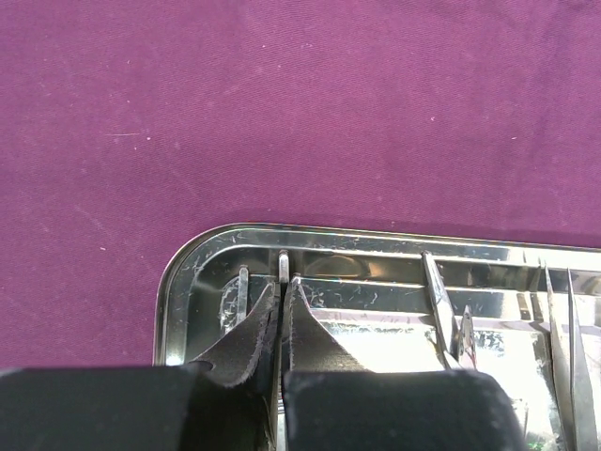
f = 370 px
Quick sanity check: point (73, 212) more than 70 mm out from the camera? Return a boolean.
True
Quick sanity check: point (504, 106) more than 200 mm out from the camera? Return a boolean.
False
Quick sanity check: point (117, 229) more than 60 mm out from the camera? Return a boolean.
True
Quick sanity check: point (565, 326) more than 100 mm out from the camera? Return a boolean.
True
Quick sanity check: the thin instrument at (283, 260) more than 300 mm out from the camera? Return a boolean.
False
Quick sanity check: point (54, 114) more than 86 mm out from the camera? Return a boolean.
True
